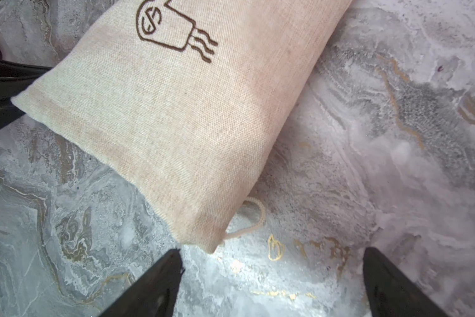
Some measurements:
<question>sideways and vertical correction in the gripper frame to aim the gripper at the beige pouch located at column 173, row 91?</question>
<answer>left: 62 millimeters, then up: 54 millimeters</answer>
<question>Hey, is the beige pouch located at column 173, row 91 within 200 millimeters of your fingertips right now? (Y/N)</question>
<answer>Y</answer>
